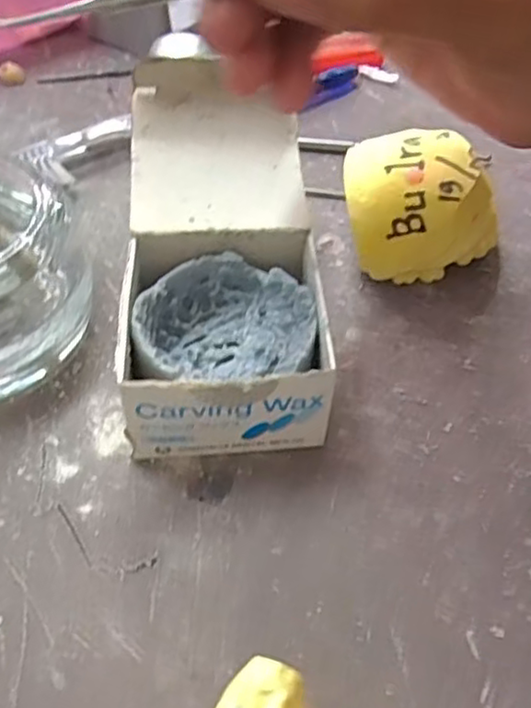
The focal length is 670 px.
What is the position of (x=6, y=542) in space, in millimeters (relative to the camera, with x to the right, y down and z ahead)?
(-64, 46, 174)

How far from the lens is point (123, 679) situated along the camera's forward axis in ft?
0.51

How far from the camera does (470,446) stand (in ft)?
0.65

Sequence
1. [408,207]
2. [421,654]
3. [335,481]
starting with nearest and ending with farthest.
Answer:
[421,654], [335,481], [408,207]

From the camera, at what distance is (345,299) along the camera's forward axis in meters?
0.23

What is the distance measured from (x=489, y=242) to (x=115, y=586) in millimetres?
166

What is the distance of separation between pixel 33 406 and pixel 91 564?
52mm

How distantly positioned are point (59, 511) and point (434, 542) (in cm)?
9.7

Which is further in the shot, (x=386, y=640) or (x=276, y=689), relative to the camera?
(x=386, y=640)

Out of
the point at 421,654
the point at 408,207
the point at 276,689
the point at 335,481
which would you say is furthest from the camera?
the point at 408,207

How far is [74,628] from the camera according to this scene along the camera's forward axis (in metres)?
0.16

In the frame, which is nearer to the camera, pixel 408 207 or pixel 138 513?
pixel 138 513

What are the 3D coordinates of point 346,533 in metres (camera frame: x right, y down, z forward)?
(0.021, 0.046, 0.179)

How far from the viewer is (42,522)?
0.18 metres

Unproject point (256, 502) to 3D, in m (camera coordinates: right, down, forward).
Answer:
(-0.002, 0.039, 0.183)

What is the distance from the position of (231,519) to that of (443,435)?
6.7 cm

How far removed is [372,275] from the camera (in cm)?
23.2

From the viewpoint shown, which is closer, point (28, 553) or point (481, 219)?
point (28, 553)

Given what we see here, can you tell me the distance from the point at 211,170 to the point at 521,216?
0.13m

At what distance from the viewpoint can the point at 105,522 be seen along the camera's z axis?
178 mm

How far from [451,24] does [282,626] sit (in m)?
0.14

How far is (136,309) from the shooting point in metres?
0.18

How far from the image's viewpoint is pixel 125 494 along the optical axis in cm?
18.3
